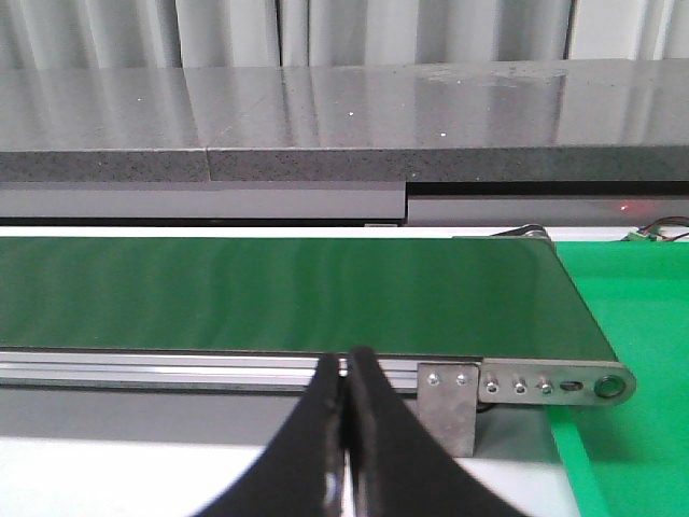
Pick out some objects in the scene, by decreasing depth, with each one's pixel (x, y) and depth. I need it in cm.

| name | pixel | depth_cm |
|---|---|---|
| black cable | [676, 220] | 57.7 |
| green mat | [493, 297] | 34.6 |
| green mat | [631, 459] | 31.1 |

